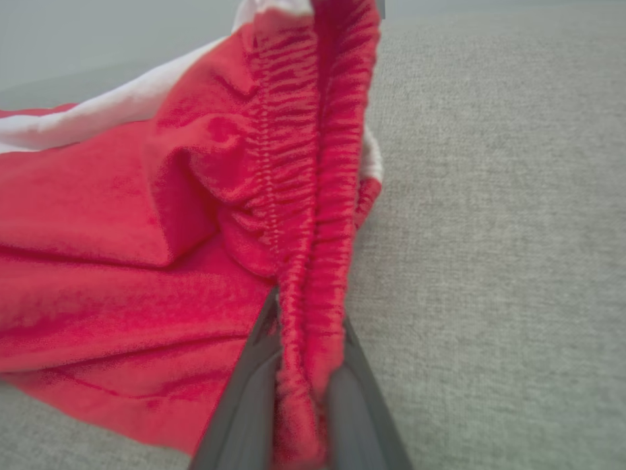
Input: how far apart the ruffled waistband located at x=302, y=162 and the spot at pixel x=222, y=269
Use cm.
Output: 4.3 centimetres
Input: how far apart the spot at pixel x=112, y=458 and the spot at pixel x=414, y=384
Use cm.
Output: 8.3 centimetres
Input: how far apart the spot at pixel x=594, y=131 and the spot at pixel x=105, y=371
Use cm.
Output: 18.6 centimetres
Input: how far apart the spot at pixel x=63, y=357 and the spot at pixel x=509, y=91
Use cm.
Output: 19.9 centimetres
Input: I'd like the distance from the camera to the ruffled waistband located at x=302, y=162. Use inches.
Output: 3.3 inches
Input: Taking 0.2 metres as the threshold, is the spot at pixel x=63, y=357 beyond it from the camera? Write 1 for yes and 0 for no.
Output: 0
